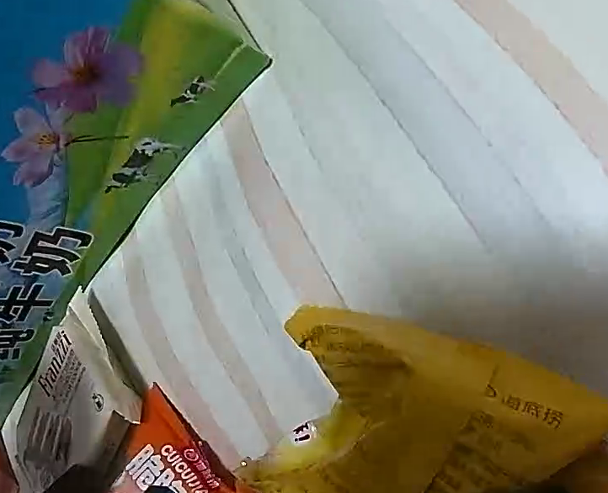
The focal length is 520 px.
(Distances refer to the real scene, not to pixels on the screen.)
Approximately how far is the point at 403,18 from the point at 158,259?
135 mm

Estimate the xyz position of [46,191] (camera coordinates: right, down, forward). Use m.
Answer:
(-0.102, -0.026, 0.190)

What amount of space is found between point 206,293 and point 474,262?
103 millimetres

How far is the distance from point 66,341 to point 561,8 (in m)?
0.236

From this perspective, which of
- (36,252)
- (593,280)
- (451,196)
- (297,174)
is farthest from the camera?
(36,252)

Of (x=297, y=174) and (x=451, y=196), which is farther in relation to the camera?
(x=297, y=174)

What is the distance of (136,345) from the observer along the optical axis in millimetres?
220

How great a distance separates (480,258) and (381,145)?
0.047m

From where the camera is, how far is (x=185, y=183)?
21.1 cm

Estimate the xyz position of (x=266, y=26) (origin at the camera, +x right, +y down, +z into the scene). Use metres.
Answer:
(-0.016, -0.088, 0.194)

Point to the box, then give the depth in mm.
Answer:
[22, 188], 182 mm

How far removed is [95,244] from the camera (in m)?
0.230

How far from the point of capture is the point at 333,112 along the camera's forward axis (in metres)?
0.169

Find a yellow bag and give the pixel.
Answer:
[443,440]

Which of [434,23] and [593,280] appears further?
[434,23]

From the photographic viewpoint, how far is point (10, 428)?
301mm

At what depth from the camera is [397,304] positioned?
14.8cm

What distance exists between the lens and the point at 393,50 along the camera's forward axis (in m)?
0.156

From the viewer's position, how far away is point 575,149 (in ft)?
0.391
